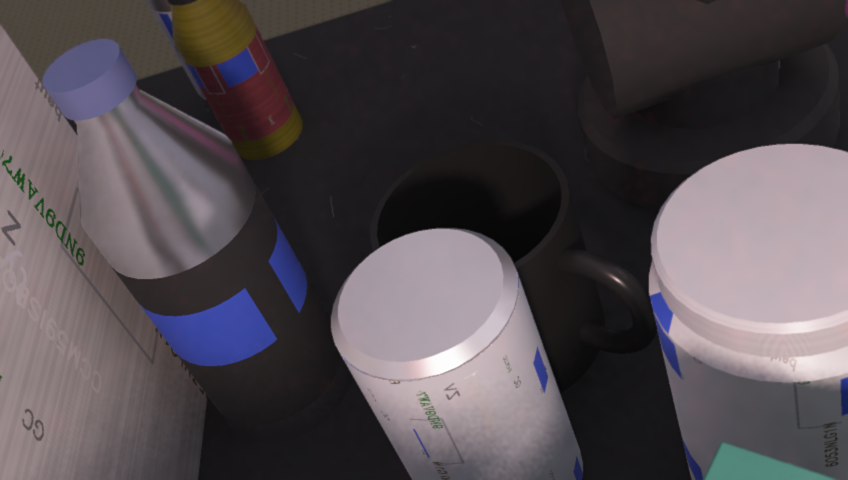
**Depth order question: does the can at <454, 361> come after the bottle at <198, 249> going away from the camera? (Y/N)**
N.

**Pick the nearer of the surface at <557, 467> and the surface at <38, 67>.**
The surface at <557, 467>, by the look of it.

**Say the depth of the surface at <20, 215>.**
I'd estimate 39.3 centimetres.

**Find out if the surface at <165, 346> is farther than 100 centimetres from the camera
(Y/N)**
N.

